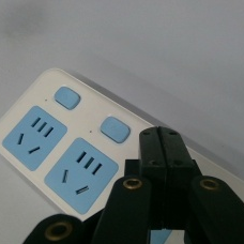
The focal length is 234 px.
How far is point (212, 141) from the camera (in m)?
0.159
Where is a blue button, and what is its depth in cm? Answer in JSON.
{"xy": [115, 128], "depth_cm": 14.0}
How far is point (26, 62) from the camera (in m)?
0.211
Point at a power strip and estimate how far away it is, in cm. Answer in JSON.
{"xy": [35, 155], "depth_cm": 14.4}
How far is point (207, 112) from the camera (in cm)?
16.6
